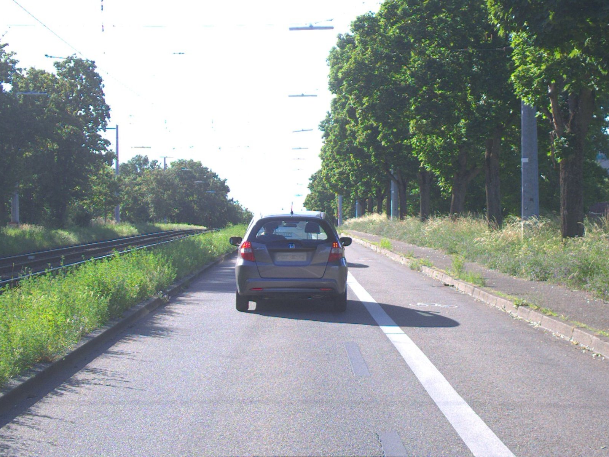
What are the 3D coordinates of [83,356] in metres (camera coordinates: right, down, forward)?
(-2.13, 1.23, 12.60)

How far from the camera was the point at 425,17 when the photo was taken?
4109 centimetres

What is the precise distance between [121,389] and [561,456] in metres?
4.20

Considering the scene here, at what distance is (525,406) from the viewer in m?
10.3

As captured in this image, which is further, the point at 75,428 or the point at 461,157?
the point at 461,157

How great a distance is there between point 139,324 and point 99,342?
9.96ft

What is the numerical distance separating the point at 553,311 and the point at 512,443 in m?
9.98

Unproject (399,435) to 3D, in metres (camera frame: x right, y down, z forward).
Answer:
(0.64, 1.41, 8.91)

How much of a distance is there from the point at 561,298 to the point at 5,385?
1255cm

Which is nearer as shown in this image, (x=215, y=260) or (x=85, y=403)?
(x=85, y=403)

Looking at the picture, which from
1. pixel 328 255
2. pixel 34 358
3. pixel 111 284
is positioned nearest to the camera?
pixel 34 358

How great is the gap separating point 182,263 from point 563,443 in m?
16.6

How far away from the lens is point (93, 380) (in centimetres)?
1161

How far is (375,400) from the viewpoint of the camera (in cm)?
1046

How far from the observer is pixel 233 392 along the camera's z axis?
10936mm

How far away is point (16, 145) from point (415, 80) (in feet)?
145

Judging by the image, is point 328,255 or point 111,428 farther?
point 328,255

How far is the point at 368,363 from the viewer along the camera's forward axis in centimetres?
1291

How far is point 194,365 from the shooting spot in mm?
12672

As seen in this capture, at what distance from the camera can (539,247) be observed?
29.1 metres

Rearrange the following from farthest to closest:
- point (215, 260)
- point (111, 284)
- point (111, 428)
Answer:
point (215, 260), point (111, 284), point (111, 428)

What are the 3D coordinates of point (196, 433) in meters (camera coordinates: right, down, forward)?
(-0.73, 1.38, 8.82)

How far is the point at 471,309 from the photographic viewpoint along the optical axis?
2045 centimetres
